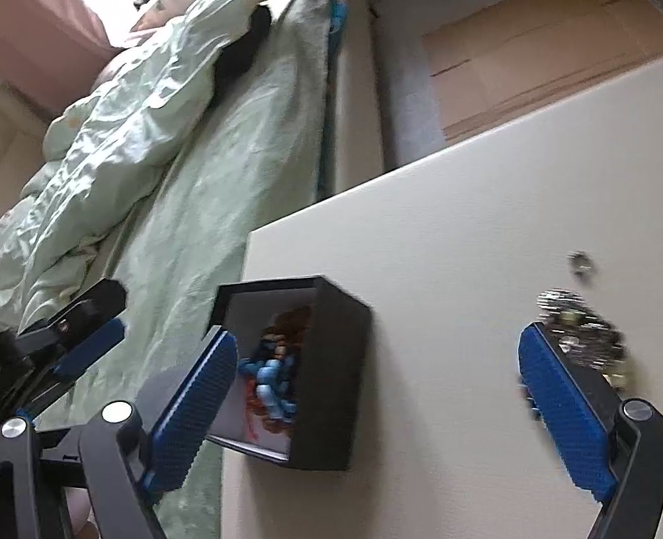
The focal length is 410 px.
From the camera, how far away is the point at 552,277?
0.214 metres

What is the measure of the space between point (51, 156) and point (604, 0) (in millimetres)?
2032

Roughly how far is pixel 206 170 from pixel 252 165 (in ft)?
0.362

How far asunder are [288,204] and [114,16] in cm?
194.8

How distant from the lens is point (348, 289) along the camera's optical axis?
12.20 inches

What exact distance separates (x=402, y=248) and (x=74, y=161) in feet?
3.869

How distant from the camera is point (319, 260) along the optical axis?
34.3 centimetres

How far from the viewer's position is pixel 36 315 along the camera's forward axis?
785mm

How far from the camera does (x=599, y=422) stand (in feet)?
0.223

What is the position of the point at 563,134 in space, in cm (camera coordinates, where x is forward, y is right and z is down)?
(24.1, 16.2, -9.2)

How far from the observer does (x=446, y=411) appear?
0.733 feet

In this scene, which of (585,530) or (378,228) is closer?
(585,530)

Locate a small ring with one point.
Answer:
(581, 264)

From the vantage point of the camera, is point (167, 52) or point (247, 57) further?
point (167, 52)

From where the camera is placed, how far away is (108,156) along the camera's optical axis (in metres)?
0.696

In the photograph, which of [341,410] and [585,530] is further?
[341,410]

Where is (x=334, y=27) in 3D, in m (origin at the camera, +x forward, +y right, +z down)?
(0.890, -0.005, -0.599)

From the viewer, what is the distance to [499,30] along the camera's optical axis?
96.5 cm

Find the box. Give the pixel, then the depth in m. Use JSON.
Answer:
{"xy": [333, 372], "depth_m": 0.246}
